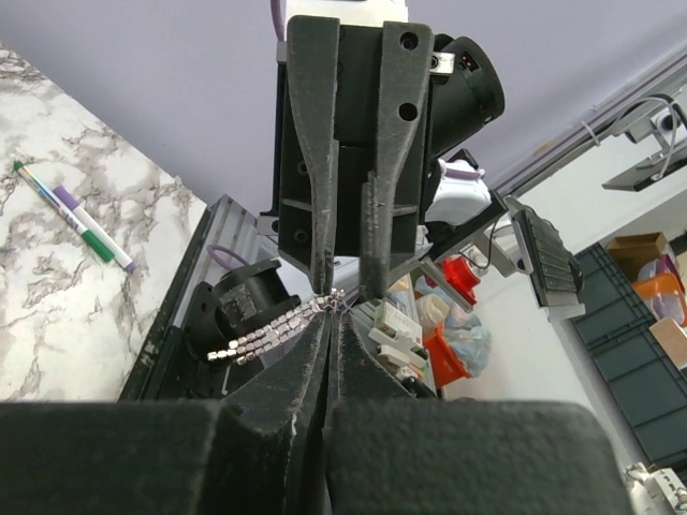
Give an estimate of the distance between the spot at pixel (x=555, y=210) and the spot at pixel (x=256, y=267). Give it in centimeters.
263.9cm
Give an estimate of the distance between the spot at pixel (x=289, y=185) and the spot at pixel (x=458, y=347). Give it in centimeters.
238.5cm
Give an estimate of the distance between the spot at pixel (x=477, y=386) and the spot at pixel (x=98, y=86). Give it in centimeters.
251.7cm
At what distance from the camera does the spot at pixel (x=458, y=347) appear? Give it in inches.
96.4in
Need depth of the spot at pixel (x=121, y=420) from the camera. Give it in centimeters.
3.3cm
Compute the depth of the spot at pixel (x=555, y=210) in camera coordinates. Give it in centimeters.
274.2cm
